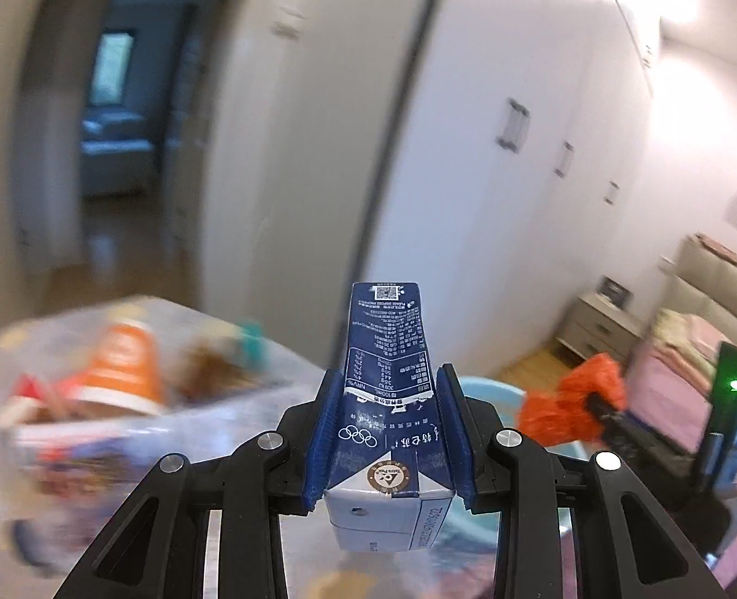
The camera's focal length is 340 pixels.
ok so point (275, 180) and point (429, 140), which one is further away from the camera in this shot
point (275, 180)
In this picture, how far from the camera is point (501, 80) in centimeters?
58.9
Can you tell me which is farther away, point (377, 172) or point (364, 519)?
point (377, 172)
